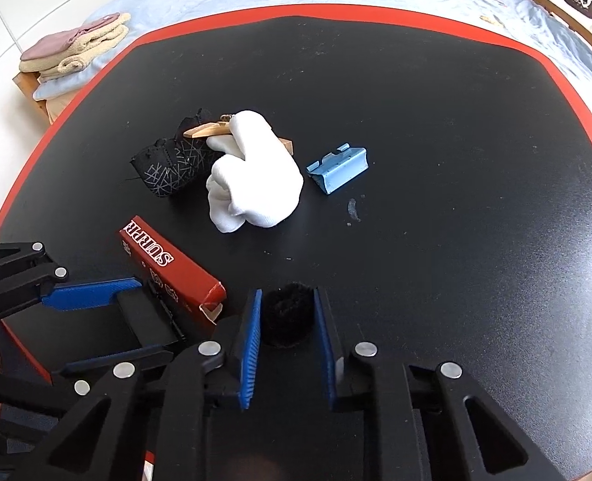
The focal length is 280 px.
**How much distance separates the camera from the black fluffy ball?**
Depth: 11.4 centimeters.

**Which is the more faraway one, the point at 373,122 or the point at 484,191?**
I'd go with the point at 373,122.

